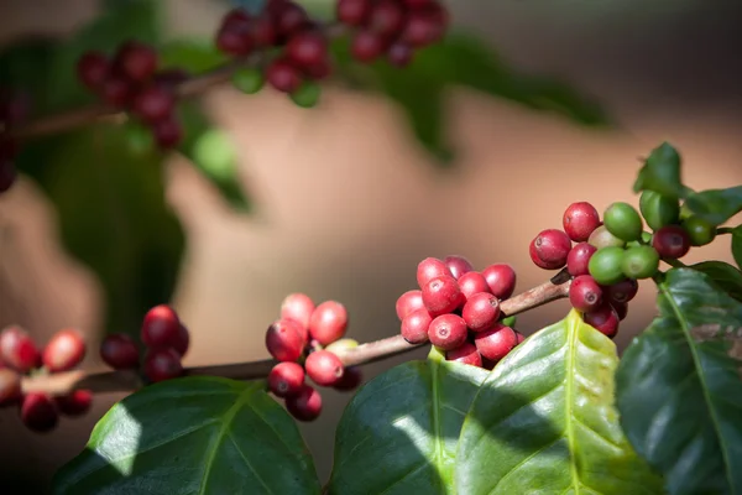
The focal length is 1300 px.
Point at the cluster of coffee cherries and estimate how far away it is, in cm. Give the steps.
Position in the image: (309, 353)
Edge pixels: (307, 420), (311, 298)
Span in pixels = √((311 − 307)² + (420 − 298)²) = 122 px
Real span ≈ 3.9 cm
Distance from the camera = focal length × real span / span in pixels = 1300 × 3.9 / 122 = 41.6 cm
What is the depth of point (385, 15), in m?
0.52
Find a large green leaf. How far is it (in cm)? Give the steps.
Position in the image: (405, 430)
Edge pixels: (340, 494), (468, 365)
Span in pixels = √((468 − 340)² + (494 − 365)²) = 182 px
Real span ≈ 5.3 cm
Distance from the camera = focal length × real span / span in pixels = 1300 × 5.3 / 182 = 37.9 cm
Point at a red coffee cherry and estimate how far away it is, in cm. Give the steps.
Position in the image: (328, 322)
Edge pixels: (319, 342), (338, 302)
Span in pixels = √((338 − 319)² + (342 − 302)²) = 44 px
Real span ≈ 1.4 cm
Distance from the camera = focal length × real span / span in pixels = 1300 × 1.4 / 44 = 41.4 cm
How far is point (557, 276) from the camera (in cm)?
38.2
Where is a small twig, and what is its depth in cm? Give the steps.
Position in the image: (267, 364)
Edge pixels: (26, 390), (568, 290)
Span in pixels = √((568 − 26)² + (390 − 290)²) = 551 px
Real span ≈ 17.9 cm
Distance from the camera = focal length × real span / span in pixels = 1300 × 17.9 / 551 = 42.2 cm
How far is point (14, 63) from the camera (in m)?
0.59
